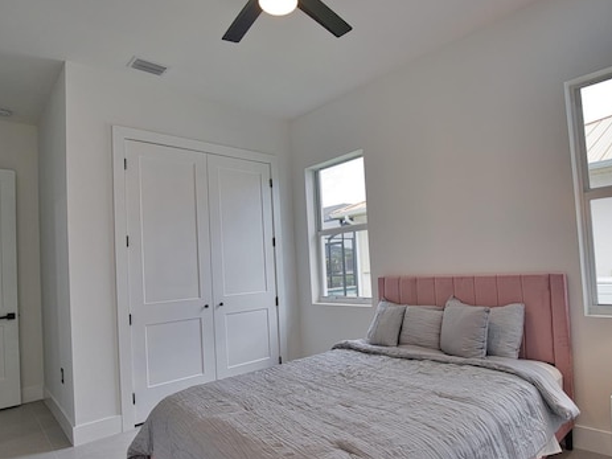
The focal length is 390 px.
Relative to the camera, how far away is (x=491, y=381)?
192 cm

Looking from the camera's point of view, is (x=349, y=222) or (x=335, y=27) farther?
(x=349, y=222)

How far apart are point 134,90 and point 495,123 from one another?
2992mm

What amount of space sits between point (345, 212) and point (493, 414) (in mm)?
2708

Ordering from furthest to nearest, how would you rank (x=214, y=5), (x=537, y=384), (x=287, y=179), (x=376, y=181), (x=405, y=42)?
(x=287, y=179) → (x=376, y=181) → (x=405, y=42) → (x=214, y=5) → (x=537, y=384)

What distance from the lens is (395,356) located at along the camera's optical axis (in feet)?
8.25

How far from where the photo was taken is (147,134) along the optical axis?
3521mm

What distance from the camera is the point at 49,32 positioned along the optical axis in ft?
9.19

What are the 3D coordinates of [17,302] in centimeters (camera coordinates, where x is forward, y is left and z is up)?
(404, 290, -74)

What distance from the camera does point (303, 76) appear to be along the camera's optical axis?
357 centimetres

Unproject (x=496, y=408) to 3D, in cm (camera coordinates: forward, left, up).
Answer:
(165, -85, -80)

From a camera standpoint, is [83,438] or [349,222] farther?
[349,222]

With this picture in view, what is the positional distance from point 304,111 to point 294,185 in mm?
832

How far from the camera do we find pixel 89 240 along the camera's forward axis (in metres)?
3.14

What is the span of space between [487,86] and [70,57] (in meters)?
3.16

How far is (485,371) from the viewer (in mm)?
2098

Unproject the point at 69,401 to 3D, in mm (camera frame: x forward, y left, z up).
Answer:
(3102, 1867, -1366)

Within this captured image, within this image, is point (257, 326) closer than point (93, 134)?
No

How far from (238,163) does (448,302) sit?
8.28 feet

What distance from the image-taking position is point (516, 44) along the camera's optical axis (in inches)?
108

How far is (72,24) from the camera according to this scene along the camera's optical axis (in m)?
2.73

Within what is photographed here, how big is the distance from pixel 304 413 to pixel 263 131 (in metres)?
3.37

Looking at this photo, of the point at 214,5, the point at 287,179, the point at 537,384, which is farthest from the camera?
the point at 287,179
